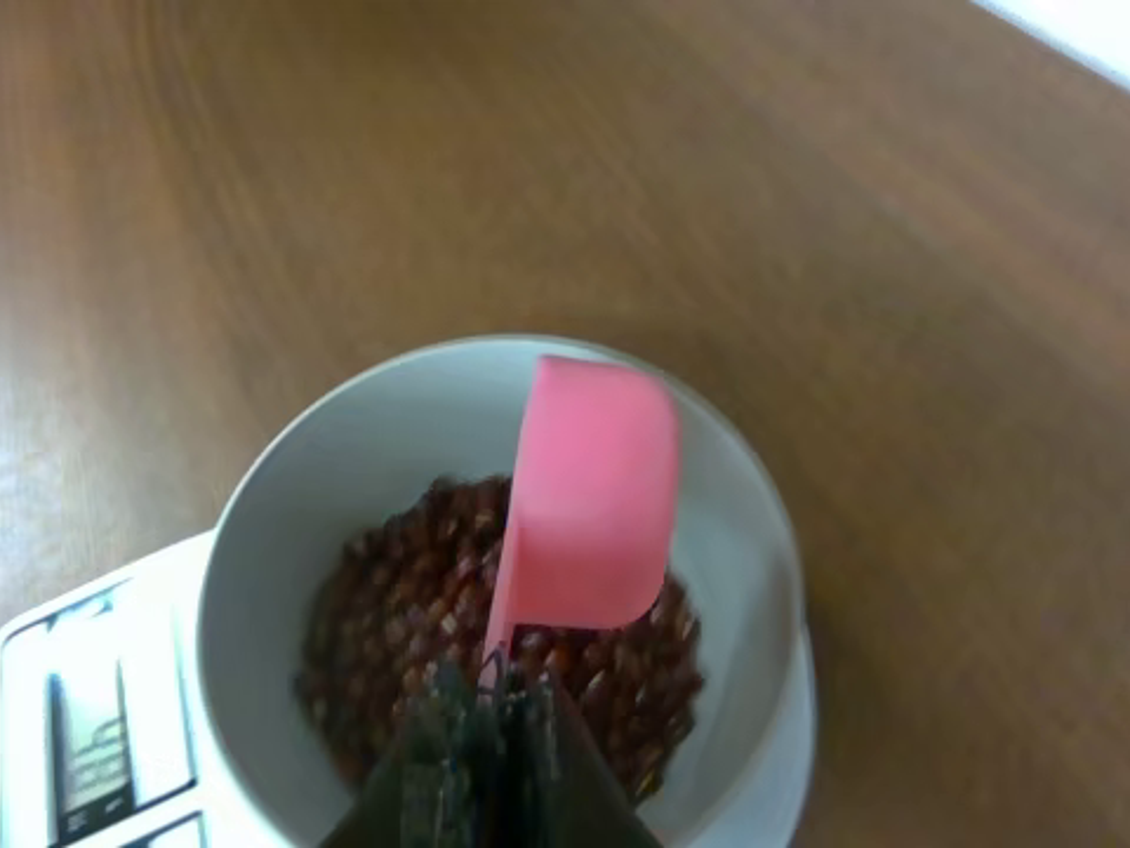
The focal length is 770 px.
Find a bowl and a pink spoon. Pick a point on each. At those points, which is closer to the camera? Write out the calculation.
Bowl: pixel (415, 422), depth ≈ 19.3 cm
Pink spoon: pixel (599, 436), depth ≈ 11.9 cm
Compare the depths: 11.9 < 19.3
Closer to the camera: pink spoon
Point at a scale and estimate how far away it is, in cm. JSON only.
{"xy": [102, 766], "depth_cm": 20.2}
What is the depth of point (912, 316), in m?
0.290
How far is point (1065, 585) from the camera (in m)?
0.227
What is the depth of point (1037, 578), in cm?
22.9
